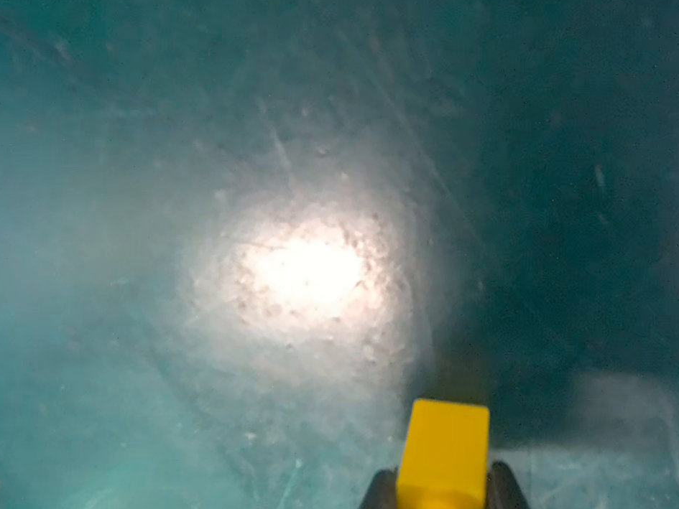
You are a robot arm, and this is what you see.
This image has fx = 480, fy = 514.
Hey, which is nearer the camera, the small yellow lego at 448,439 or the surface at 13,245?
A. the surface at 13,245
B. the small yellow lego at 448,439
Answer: B. the small yellow lego at 448,439
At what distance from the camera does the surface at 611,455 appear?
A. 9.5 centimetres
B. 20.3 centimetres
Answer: A. 9.5 centimetres
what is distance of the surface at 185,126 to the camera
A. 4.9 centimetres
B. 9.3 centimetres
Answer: B. 9.3 centimetres
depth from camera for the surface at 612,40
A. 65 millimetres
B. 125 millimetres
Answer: A. 65 millimetres
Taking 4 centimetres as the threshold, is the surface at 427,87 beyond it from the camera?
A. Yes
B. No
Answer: A. Yes
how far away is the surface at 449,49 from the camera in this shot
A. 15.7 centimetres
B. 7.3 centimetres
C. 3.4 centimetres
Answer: B. 7.3 centimetres
